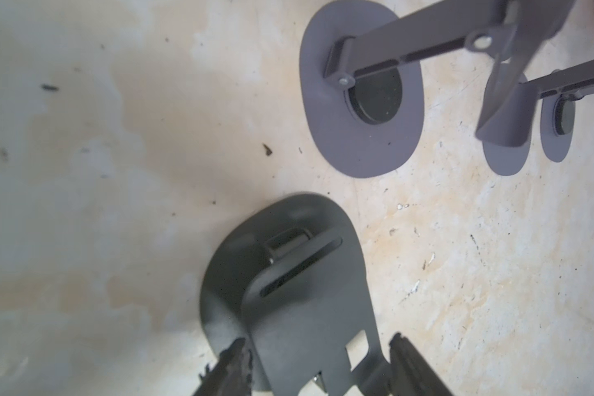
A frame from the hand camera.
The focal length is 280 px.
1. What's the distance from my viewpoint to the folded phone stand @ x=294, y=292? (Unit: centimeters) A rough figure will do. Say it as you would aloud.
Twelve centimetres
